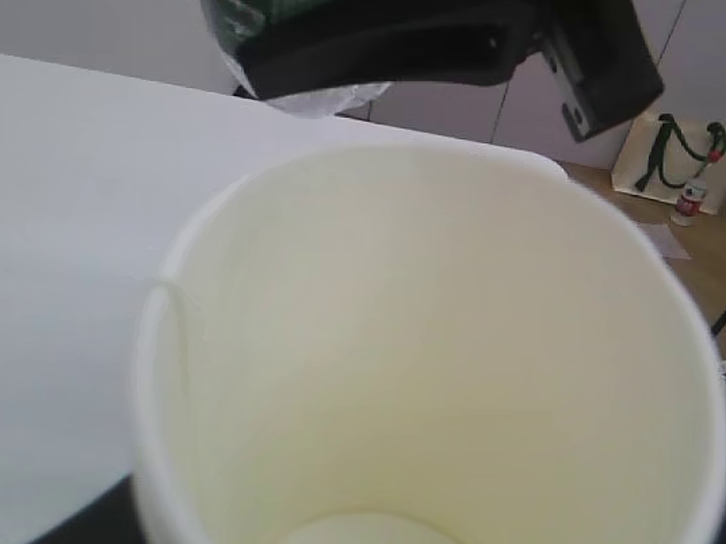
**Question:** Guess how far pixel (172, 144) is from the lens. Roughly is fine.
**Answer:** 43 cm.

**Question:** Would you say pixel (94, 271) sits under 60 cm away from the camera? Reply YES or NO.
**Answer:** YES.

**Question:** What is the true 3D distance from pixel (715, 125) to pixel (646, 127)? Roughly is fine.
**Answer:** 21 cm.

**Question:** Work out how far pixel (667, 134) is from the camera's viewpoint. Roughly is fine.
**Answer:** 208 cm.

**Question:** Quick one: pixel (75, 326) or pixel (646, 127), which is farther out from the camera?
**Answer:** Pixel (646, 127).

